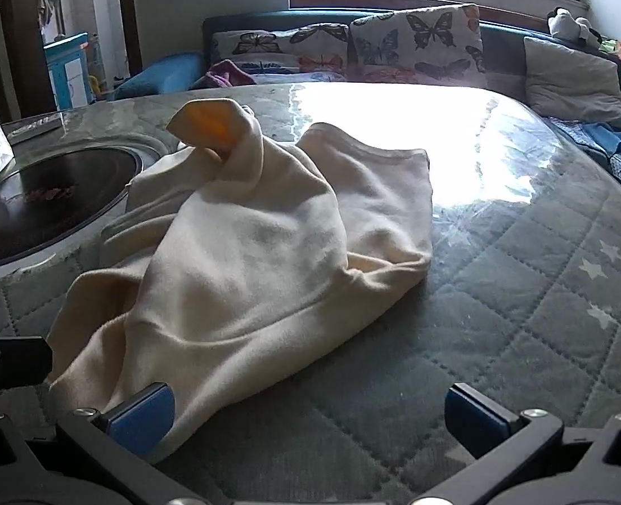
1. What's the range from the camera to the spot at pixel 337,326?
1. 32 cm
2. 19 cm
2
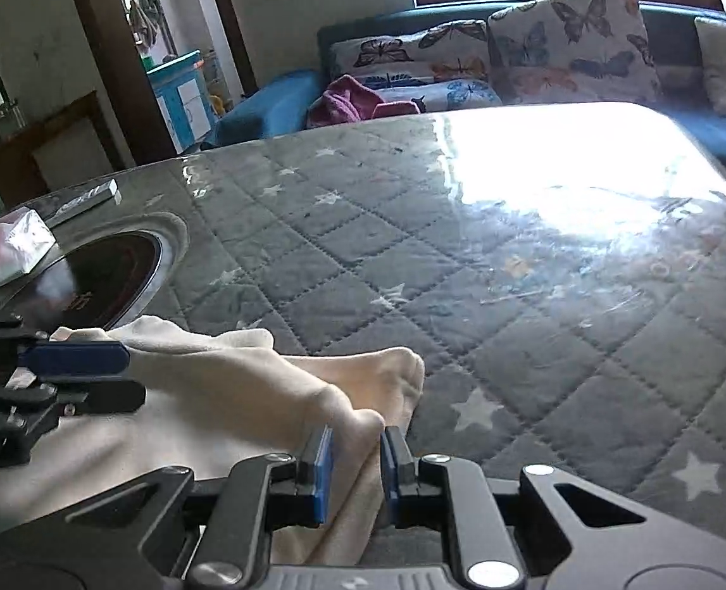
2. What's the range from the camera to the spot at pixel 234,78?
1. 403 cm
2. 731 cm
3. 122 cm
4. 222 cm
1
